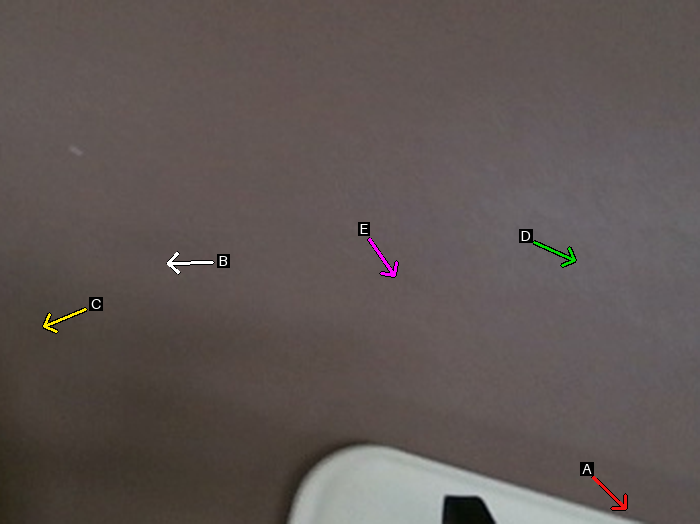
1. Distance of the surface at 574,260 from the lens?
Roughly 0.341 meters.
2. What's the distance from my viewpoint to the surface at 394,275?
Roughly 0.343 meters.
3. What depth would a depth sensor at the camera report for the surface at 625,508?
Roughly 0.339 meters.
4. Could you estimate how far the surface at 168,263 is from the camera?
Roughly 0.346 meters.
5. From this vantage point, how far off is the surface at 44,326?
Roughly 0.347 meters.
